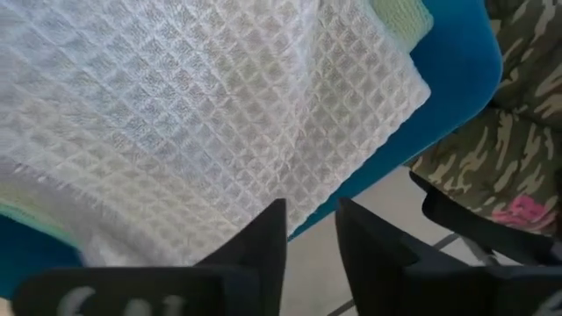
Question: What is the two-direction offset between the gripper axis and the teal bin at (448,71), in cm?
Answer: right: 6.7, then up: 5.0

Question: How much further along its pointing direction must the tool tip go to reach the level of the teal bin at (448,71), in cm? Number only.
Answer: 4.3

